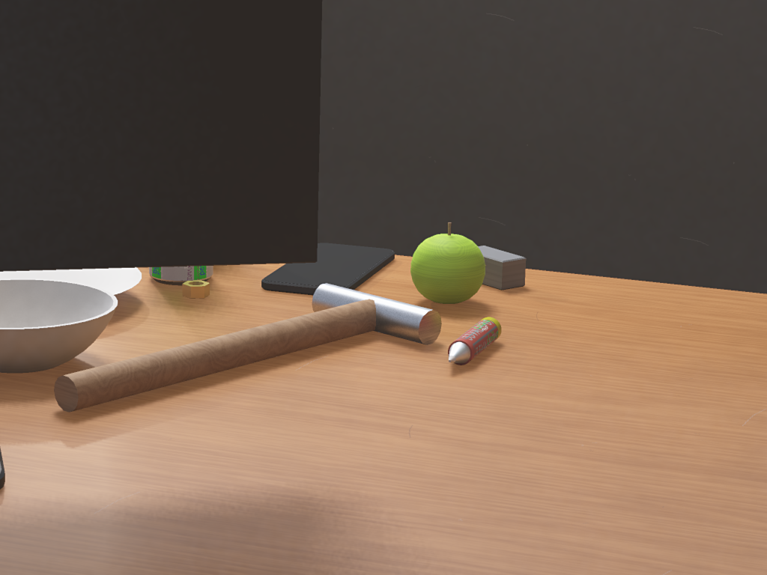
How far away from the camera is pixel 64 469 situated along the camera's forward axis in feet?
4.288

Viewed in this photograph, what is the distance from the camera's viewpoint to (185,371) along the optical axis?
1.477 m

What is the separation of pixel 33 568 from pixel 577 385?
1.615 ft

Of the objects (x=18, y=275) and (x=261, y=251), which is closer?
(x=261, y=251)

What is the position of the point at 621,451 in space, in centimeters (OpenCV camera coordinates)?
(15.3, 10.6, 136.9)

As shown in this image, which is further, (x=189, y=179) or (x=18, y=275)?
(x=18, y=275)

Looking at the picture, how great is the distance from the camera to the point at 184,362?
147.5 centimetres

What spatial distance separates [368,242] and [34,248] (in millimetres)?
926

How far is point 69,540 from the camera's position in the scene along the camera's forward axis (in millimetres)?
1192

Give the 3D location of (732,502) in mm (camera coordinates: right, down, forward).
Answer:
(210, 129, 1281)

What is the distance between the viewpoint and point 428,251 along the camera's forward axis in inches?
66.98

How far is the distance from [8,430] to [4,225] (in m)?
0.155

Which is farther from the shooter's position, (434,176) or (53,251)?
(434,176)

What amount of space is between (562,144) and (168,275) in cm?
52.3

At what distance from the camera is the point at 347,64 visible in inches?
85.43

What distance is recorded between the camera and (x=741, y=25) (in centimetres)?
203.1

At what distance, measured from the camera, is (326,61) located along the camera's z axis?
2177 mm
